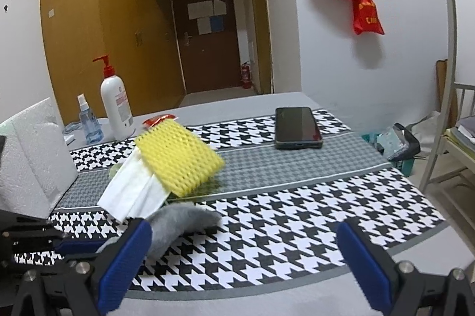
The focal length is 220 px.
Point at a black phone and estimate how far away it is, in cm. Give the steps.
Pixel: (296, 127)
Endpoints: (275, 128), (318, 128)
Apparent size = 318 - 275 = 43 px
Actual size ≈ 7.6 cm
Distance = focal length · actual size / apparent size = 220 · 7.6 / 43 = 38.9 cm
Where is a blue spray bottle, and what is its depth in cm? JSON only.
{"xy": [90, 124], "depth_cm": 46.1}
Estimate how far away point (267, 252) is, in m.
0.19
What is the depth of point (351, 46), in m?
1.22
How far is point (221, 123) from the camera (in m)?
0.47
